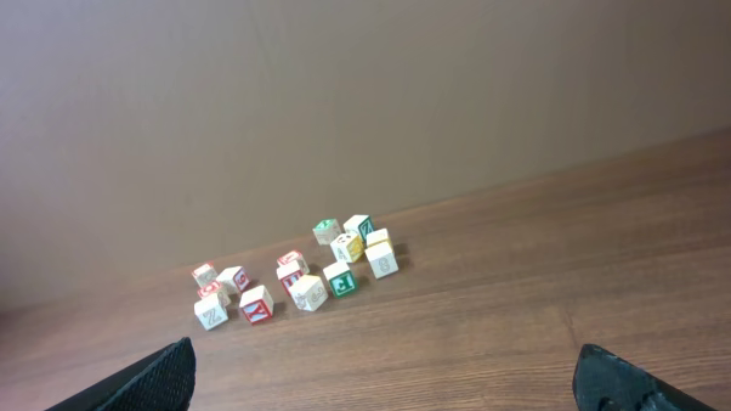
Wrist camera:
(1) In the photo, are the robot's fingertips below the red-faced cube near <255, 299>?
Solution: yes
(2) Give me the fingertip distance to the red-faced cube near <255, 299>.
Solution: about 41.9 centimetres
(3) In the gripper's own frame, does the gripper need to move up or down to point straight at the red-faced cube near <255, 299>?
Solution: down
